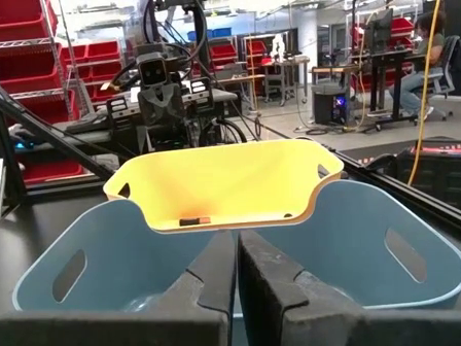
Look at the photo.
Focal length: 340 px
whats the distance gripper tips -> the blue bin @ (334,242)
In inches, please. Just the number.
10.2
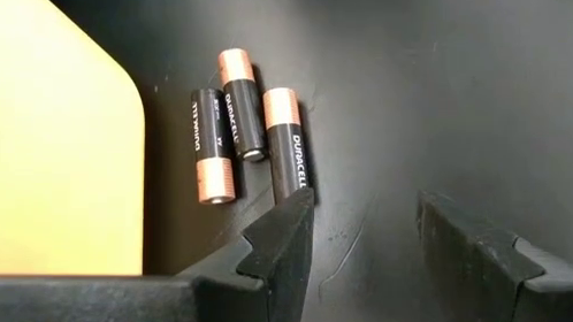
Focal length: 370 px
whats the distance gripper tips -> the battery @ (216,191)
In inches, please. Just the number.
2.7
